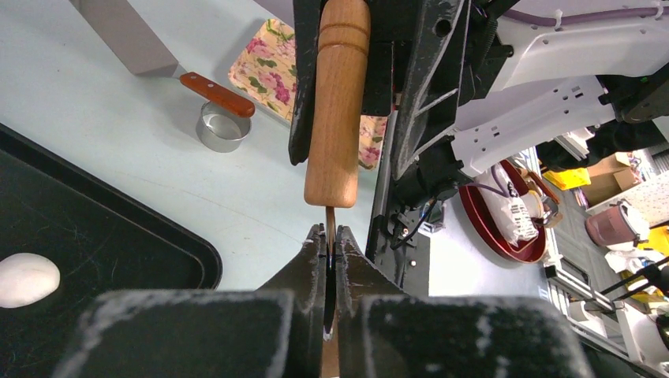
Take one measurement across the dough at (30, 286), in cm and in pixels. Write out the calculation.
Actual size: about 4.4 cm
Edges: (30, 253), (30, 304)
Apparent size = 304 - 253 = 51 px
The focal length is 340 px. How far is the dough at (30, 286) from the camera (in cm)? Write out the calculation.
Distance from the camera = focal length * actual size / apparent size = 340 * 4.4 / 51 = 29.3 cm
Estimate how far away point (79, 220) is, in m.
0.349
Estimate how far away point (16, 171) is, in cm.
33.8
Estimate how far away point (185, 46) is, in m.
0.521
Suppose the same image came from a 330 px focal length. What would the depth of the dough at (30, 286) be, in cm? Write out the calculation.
Distance from the camera = focal length * actual size / apparent size = 330 * 4.4 / 51 = 28.5 cm
